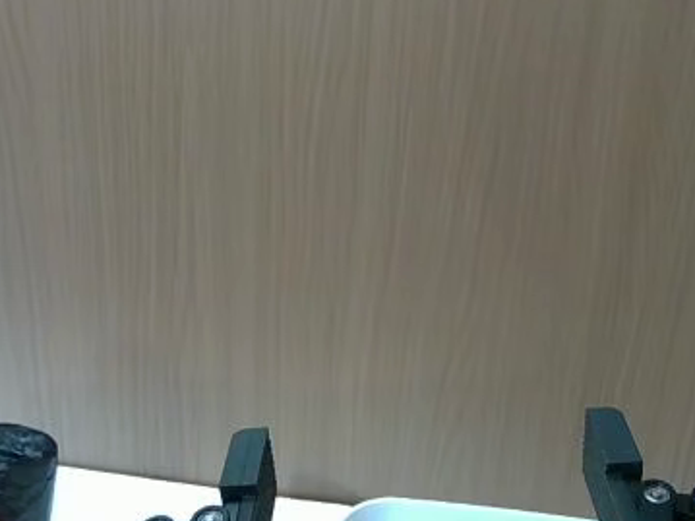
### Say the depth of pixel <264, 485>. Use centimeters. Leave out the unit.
15.3

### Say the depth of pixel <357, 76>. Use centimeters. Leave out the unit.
45.1

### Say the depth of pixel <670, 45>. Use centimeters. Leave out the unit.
41.0

